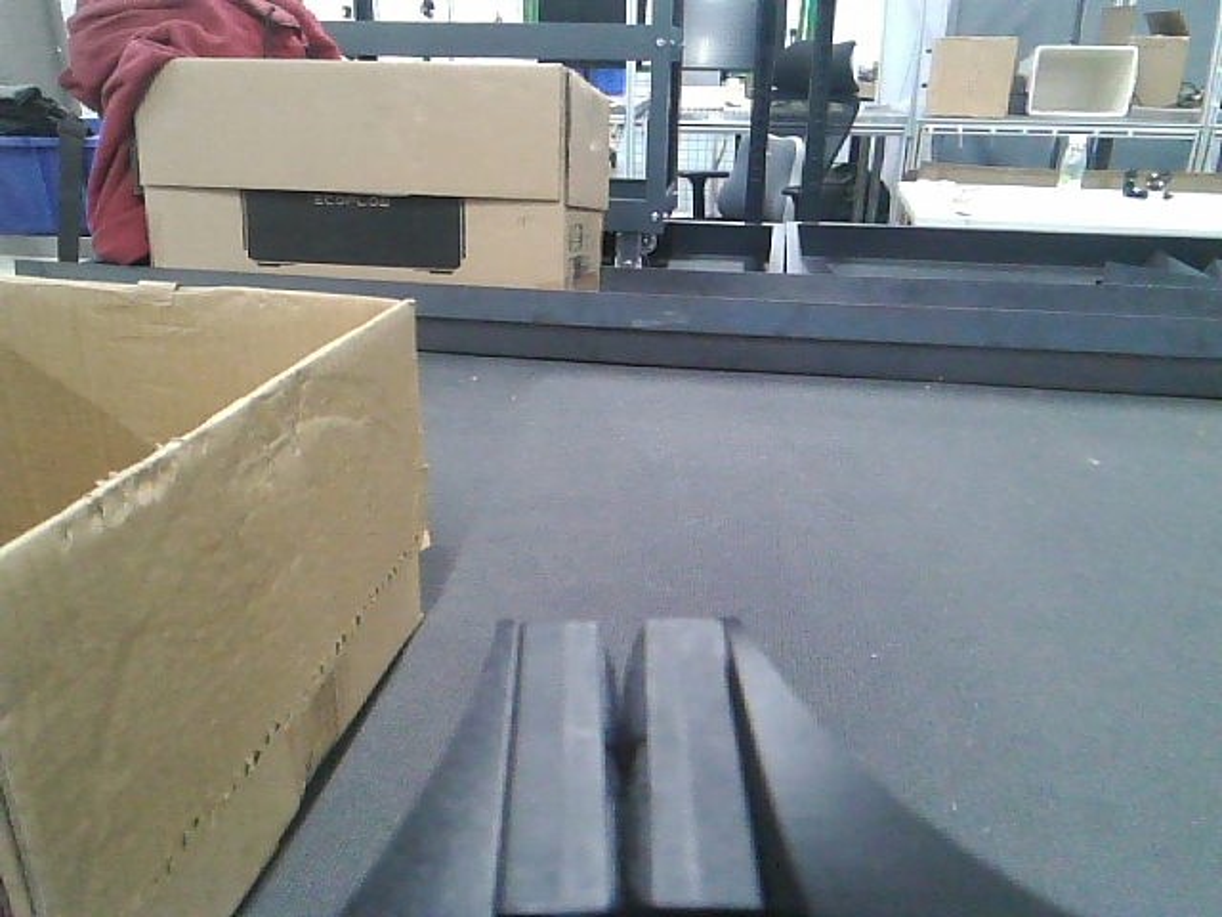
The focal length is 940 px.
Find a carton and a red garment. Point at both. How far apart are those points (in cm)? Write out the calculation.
Carton: pixel (379, 170), depth ≈ 99.4 cm
Red garment: pixel (121, 39), depth ≈ 101.8 cm
Difference in the image plane ≈ 31.6 cm
Depth difference = 101.8 − 99.4 = 2.4 cm
Distance = √(difference in the image plane² + depth difference²) = √(31.6² + 2.4²) = 31.7 cm
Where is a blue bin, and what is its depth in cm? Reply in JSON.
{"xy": [27, 157], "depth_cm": 152.3}
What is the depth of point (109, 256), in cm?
105.9
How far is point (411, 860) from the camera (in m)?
0.07
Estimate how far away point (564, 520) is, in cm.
66.7
